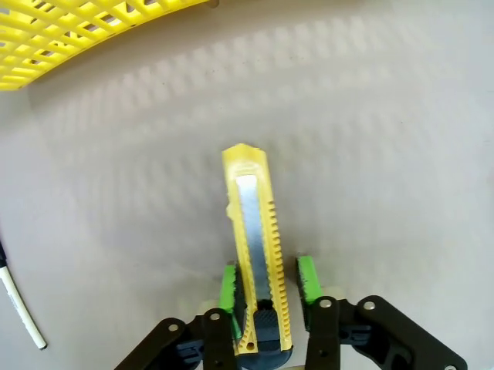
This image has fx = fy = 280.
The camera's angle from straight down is 8 deg.
